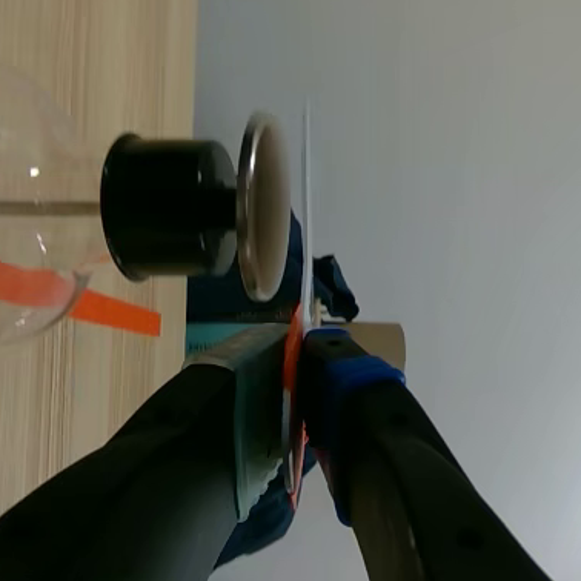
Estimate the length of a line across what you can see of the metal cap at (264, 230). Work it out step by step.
Real span ≈ 4.8 cm
Endpoints: (264, 112), (264, 302)
Apparent span = 302 - 112 = 190 px
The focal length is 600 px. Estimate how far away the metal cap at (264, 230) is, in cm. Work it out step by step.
Depth = focal length · real span / apparent span = 600 · 4.8 / 190 = 15.2 cm
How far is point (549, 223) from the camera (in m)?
1.04
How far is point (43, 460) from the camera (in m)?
0.32
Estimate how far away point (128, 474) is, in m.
0.07
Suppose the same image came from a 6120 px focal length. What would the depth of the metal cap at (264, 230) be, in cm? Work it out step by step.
Depth = focal length · real span / apparent span = 6120 · 4.8 / 190 = 154.6 cm
